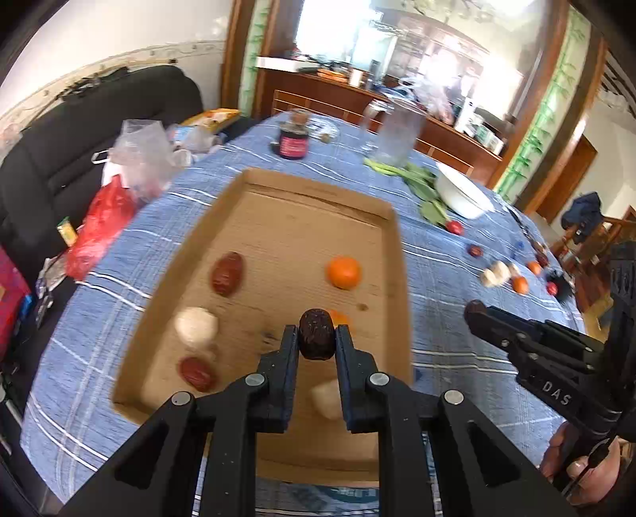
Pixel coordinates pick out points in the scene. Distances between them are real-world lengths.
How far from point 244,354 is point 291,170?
0.947ft

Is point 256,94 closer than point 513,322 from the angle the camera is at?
No

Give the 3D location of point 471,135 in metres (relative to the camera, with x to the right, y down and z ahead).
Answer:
(0.661, -0.567, 0.779)

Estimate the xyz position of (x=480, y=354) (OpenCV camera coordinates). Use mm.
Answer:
(194, 103, 229)

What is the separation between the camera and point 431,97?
2.455 ft

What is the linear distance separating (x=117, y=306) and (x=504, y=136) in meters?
1.33

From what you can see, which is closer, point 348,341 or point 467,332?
point 348,341

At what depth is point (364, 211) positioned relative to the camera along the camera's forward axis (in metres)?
0.31

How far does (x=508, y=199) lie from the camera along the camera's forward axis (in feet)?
3.13

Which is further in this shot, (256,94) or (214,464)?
(256,94)

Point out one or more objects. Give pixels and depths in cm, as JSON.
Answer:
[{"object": "dark wrinkled date", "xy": [316, 334], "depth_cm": 11.1}, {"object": "cardboard tray", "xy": [392, 255], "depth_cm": 27.2}]

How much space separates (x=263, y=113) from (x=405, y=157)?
98.4 centimetres

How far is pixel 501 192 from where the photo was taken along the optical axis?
95.1 centimetres

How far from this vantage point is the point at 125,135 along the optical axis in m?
0.43

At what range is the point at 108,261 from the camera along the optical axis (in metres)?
0.19

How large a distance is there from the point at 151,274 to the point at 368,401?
224 mm

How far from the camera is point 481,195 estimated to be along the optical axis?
43.0 centimetres

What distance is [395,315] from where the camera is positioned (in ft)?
0.72
